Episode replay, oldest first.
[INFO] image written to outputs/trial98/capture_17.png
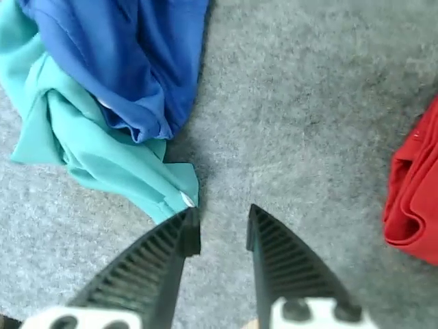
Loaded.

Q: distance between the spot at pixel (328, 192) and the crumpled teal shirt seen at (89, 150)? 17.2 cm.
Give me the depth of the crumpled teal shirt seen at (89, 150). 17.4 cm.
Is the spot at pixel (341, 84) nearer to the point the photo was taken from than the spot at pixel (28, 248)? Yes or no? Yes.
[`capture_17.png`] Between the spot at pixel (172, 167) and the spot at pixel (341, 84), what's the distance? 13.7 cm.
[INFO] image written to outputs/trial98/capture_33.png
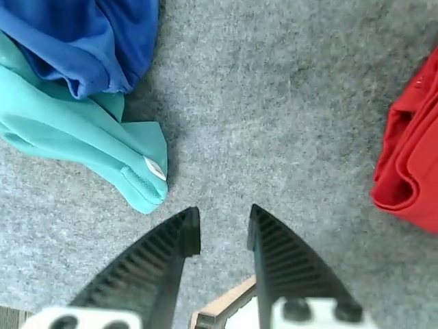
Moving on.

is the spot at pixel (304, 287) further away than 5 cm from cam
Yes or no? Yes.
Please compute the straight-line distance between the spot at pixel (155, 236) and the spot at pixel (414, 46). 18.8 cm.
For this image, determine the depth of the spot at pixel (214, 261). 23.5 cm.
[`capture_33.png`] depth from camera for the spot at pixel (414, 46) 18.8 cm.
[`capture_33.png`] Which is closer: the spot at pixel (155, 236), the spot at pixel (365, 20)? The spot at pixel (155, 236).
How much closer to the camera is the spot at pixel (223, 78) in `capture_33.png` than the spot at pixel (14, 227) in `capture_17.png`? 7.3 cm.
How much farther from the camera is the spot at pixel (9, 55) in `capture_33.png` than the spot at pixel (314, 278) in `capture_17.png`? 3.5 cm.
